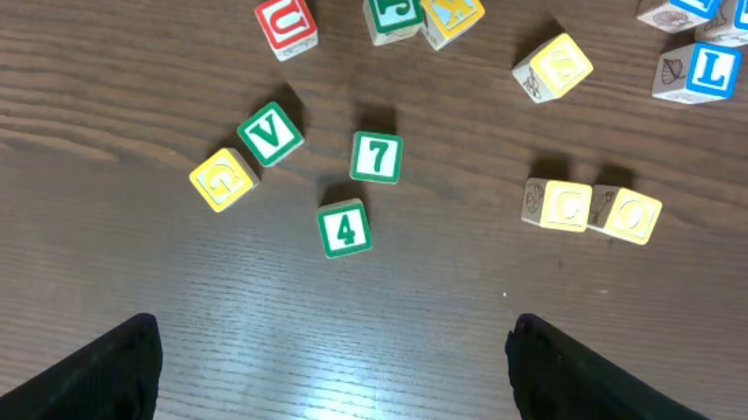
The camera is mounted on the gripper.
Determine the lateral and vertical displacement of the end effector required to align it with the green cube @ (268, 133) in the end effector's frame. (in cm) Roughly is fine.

4 left, 2 down

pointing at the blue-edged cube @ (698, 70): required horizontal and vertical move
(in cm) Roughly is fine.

23 right, 1 up

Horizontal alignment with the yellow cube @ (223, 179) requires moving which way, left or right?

left

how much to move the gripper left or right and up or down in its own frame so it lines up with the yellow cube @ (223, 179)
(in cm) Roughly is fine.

7 left, 5 down

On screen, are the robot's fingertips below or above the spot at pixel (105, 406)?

above

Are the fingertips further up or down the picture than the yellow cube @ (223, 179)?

down

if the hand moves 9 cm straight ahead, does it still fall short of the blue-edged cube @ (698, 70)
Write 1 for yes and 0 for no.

1

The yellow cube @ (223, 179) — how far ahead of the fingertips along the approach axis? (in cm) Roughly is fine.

18

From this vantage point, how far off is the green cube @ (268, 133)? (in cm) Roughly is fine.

28

